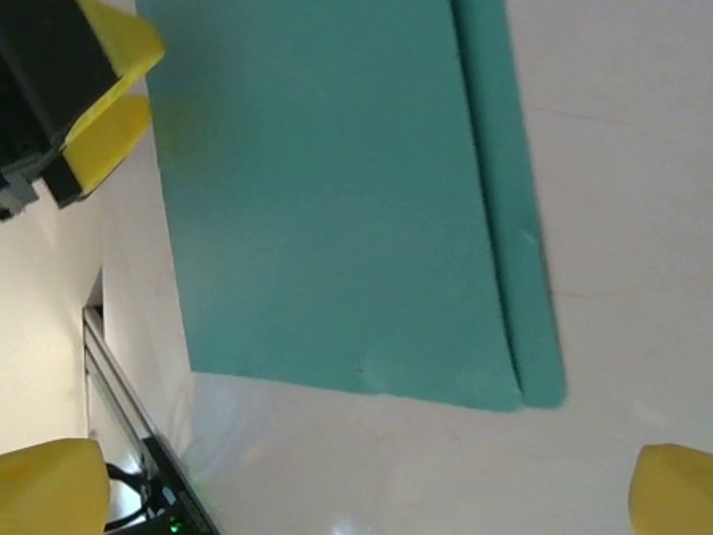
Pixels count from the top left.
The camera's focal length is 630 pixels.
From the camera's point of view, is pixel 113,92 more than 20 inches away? Nope
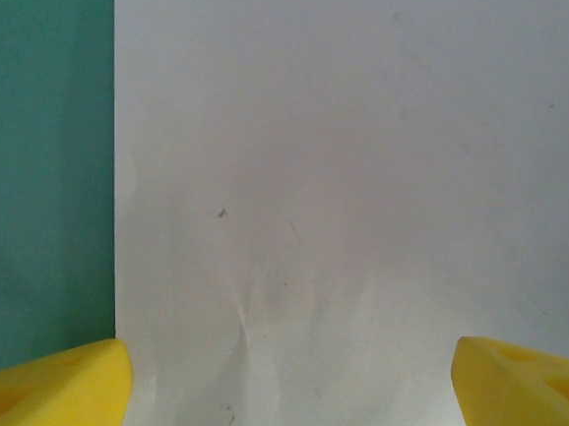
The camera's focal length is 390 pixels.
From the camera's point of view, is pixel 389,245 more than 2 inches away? Yep
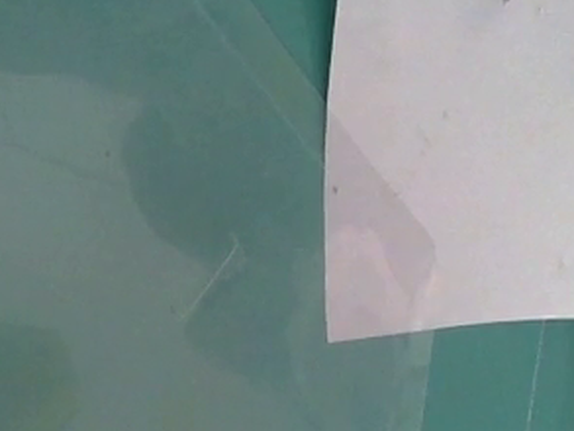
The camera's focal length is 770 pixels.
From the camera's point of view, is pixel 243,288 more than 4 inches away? Yep
